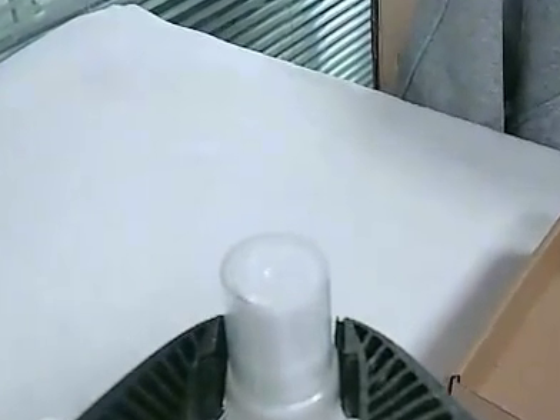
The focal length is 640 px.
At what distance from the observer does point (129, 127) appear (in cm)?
53.7

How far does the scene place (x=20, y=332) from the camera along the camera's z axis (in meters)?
0.385

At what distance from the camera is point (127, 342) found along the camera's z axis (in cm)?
37.4

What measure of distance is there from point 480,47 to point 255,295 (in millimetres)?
457

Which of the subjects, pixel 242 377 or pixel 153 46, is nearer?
pixel 242 377

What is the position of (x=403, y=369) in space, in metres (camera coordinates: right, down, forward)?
(0.022, 0.028, 0.111)

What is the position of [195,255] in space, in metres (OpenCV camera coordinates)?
(-0.056, 0.030, 0.422)

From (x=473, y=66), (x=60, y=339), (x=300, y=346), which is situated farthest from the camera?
(x=473, y=66)

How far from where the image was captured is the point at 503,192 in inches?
17.81

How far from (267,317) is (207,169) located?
37.9cm

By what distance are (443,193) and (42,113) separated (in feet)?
1.124

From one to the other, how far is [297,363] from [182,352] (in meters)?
0.022

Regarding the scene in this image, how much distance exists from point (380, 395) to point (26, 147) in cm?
48.2

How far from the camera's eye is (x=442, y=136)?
510 mm

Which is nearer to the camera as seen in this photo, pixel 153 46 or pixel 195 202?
pixel 195 202

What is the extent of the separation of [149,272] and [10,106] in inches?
10.01

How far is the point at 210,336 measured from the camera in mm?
125

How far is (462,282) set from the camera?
0.390 meters

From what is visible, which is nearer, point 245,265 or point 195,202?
point 245,265

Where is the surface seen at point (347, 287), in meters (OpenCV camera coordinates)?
(0.042, 0.048, 0.395)

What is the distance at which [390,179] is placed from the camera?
0.470 metres

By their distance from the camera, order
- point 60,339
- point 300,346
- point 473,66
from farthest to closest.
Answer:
point 473,66 > point 60,339 > point 300,346

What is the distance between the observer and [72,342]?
376 mm
